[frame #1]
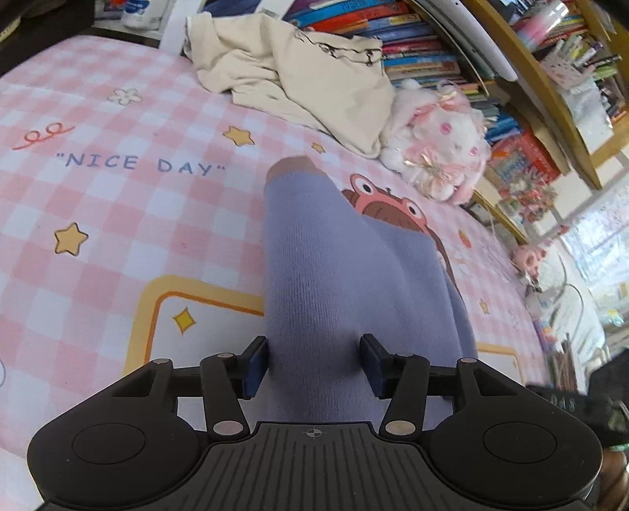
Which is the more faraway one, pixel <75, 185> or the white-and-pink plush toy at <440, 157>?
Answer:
white-and-pink plush toy at <440, 157>
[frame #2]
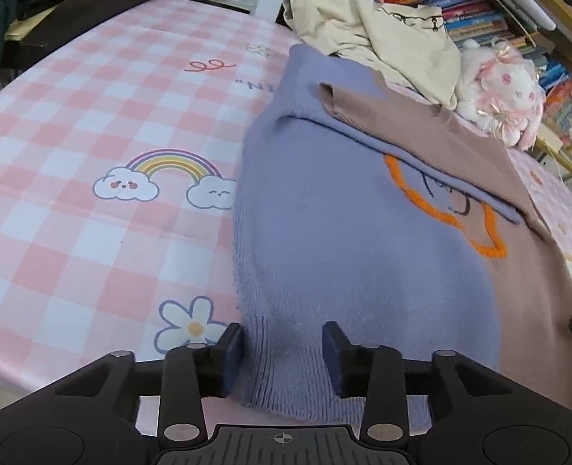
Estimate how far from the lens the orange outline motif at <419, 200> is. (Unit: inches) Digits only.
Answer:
10.6
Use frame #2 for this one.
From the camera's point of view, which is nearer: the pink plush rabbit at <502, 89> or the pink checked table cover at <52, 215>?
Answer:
pink checked table cover
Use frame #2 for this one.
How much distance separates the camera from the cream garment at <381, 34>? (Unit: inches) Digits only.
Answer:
18.3
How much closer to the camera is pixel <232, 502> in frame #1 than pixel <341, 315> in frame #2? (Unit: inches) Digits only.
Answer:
5.2
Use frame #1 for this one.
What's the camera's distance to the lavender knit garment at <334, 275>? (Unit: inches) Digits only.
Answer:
5.8
